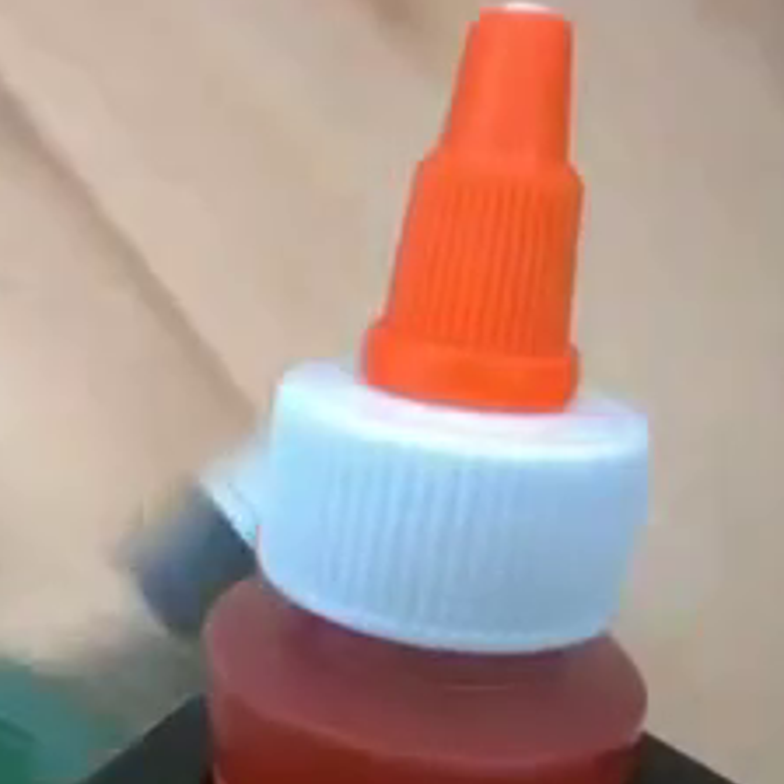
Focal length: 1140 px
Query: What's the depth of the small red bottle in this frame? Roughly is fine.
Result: Around 8 centimeters.
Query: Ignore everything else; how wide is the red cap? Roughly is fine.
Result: About 1 centimeter.
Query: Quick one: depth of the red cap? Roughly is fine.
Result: It's 7 centimeters away.
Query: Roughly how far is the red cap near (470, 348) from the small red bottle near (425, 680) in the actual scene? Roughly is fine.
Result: It comes to 2 centimeters.
